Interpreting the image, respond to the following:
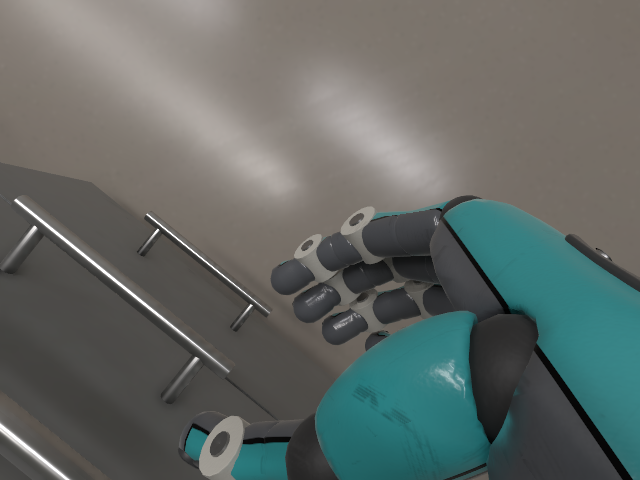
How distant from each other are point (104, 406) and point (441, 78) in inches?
23.05

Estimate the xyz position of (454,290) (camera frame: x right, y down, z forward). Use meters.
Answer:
(0.020, 0.008, 0.070)

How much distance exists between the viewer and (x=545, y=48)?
0.65m

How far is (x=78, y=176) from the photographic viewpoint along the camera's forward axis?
0.66 metres

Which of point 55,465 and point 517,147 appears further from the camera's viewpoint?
point 517,147

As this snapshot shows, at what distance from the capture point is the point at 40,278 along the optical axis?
1.006ft

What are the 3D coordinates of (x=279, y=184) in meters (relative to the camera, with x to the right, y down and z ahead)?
(-0.057, -0.078, 0.652)

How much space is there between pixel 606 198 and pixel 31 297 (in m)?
0.69

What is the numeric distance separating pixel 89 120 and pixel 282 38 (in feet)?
0.97

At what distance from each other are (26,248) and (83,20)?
50.8cm

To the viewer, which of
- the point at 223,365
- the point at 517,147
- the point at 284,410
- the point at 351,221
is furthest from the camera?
the point at 517,147

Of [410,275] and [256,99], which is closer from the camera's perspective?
[410,275]

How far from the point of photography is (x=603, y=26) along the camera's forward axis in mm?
643

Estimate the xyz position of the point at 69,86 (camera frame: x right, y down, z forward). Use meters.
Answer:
(-0.354, -0.217, 0.653)

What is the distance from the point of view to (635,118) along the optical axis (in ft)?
2.12

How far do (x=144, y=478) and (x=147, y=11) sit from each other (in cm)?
63.4

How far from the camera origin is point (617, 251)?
2.126 feet

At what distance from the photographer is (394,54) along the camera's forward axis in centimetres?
64.7

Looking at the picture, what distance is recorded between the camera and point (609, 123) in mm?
645

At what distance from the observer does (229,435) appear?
8.3 centimetres

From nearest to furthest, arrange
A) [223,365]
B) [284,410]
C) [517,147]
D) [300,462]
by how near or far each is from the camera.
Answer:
[300,462] < [223,365] < [284,410] < [517,147]

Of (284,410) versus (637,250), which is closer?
(284,410)
